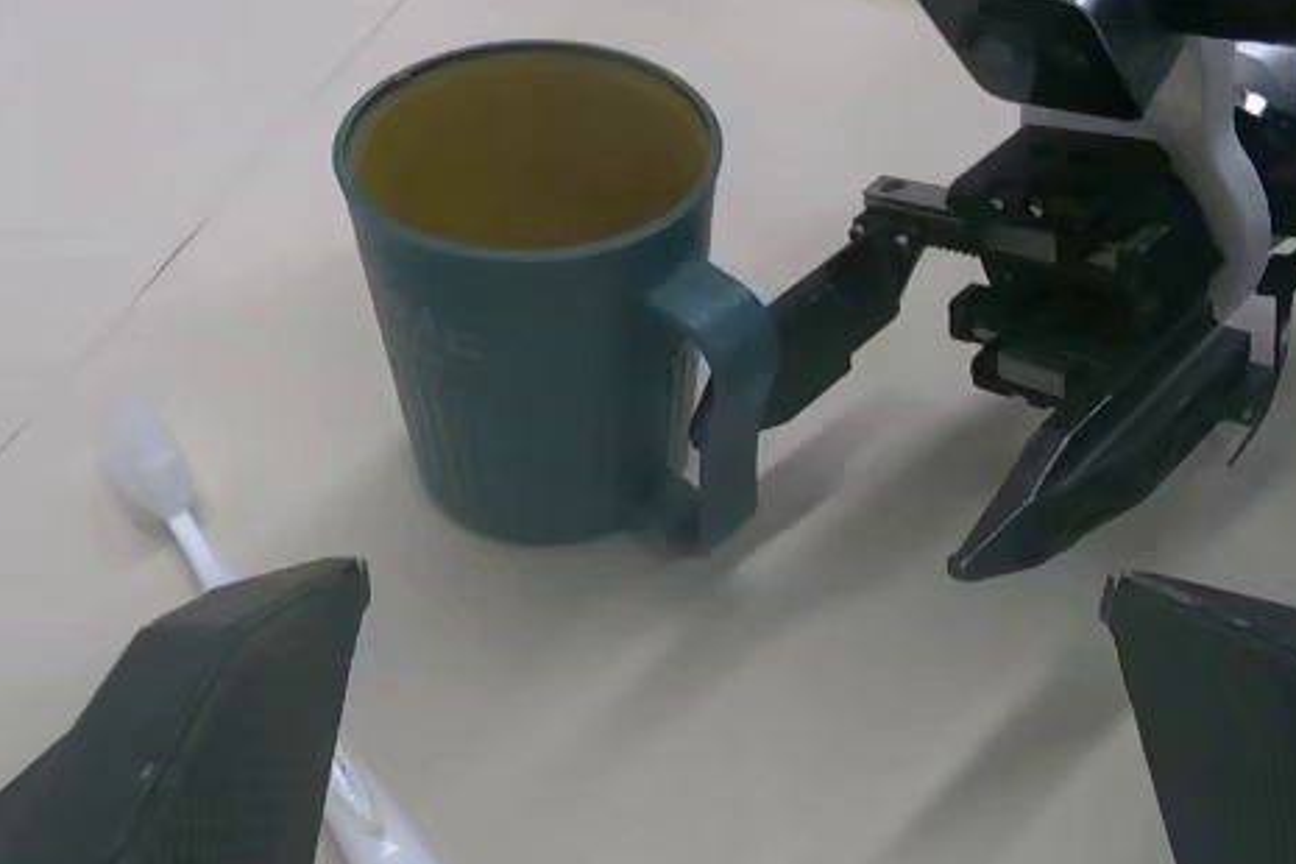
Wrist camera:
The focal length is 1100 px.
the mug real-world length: 5 inches
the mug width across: 3 inches
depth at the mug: 8 inches
